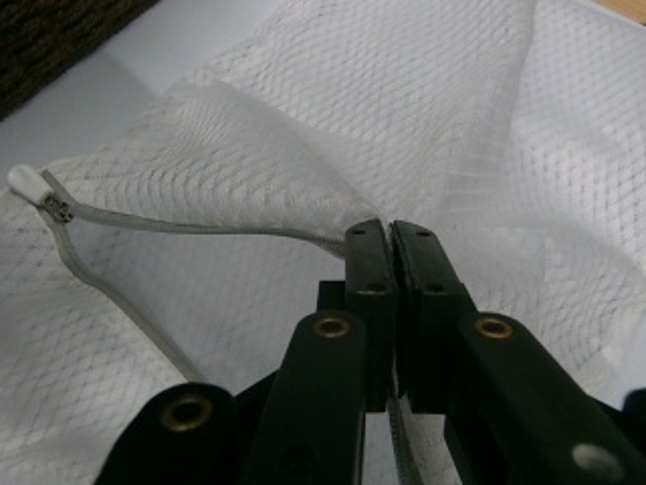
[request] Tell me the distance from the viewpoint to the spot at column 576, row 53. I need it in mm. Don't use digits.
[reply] two hundred forty-six millimetres
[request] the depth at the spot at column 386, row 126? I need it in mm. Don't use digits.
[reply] two hundred thirty-six millimetres
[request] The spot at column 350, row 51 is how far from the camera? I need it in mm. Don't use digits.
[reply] two hundred fifty-six millimetres
